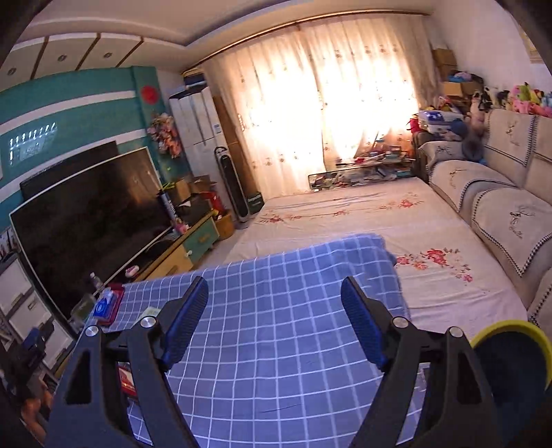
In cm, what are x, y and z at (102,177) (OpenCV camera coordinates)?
(-137.4, -38.7, 125.9)

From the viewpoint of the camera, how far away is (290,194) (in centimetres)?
277.2

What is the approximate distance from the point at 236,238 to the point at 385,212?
4.877 ft

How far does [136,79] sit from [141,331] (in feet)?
9.10

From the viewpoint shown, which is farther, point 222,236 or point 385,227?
point 222,236

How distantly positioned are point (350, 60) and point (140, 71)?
2.49m

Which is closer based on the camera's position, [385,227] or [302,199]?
[385,227]

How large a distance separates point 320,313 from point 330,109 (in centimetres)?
252.4

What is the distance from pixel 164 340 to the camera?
0.06m

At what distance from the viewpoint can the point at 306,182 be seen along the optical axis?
268.7cm

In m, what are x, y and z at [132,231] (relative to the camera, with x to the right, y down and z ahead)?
(-1.215, 0.051, 1.530)

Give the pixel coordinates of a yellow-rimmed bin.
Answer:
(514, 355)

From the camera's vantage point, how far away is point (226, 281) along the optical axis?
358 mm

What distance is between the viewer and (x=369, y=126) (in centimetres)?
215.6

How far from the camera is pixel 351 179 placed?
88.00 inches

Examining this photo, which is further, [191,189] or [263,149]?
[263,149]

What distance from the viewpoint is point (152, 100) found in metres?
1.89

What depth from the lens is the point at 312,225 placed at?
64.53 inches
